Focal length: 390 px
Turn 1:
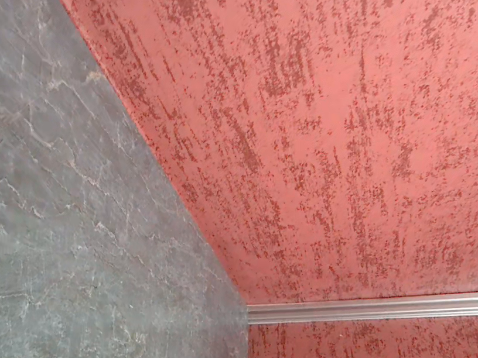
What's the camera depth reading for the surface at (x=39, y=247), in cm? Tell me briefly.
Somewhere near 30 cm.
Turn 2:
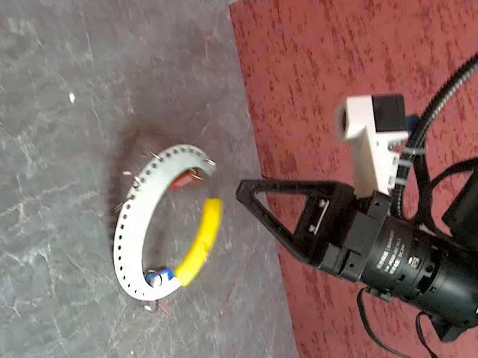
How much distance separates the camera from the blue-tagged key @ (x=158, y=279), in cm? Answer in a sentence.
Its depth is about 34 cm.
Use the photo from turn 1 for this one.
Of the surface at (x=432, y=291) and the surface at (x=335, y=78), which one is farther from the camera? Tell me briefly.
Probably the surface at (x=432, y=291).
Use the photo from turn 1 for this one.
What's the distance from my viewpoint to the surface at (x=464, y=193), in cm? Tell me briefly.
Approximately 65 cm.
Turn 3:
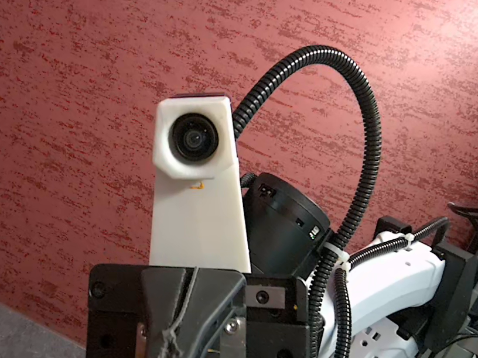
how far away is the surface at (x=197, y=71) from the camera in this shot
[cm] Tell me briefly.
About 72 cm from the camera.
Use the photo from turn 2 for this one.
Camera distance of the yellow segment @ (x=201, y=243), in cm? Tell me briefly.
Estimated at 37 cm.
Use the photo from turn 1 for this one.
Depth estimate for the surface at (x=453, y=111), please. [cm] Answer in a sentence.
The camera is 54 cm from the surface at (x=453, y=111).
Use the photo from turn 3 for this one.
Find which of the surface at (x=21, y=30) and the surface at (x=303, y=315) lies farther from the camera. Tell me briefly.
The surface at (x=21, y=30), by depth.
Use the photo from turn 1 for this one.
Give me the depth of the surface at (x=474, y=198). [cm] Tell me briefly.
Approximately 66 cm.
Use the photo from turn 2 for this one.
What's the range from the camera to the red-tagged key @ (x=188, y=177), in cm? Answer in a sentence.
The red-tagged key @ (x=188, y=177) sits about 37 cm away.
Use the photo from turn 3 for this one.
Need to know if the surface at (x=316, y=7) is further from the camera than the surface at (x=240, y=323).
Yep.
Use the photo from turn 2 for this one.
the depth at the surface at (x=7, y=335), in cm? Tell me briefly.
21 cm.
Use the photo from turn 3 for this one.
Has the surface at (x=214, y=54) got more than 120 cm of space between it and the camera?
Nope.
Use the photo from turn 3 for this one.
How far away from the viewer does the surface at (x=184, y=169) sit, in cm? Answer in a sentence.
I'd estimate 17 cm.
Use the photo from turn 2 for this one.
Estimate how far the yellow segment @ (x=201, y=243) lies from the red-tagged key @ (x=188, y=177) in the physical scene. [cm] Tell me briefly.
Roughly 6 cm.
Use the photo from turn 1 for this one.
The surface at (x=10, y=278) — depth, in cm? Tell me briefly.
About 26 cm from the camera.
